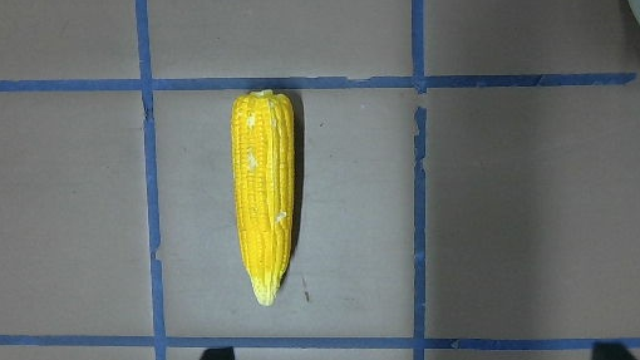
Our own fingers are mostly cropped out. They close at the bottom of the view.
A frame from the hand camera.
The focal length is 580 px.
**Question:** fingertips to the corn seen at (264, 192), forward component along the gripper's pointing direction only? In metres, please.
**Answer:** The corn seen at (264, 192) is 0.311 m ahead.

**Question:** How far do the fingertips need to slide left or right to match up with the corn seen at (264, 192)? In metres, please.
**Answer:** Probably 0.095 m left.

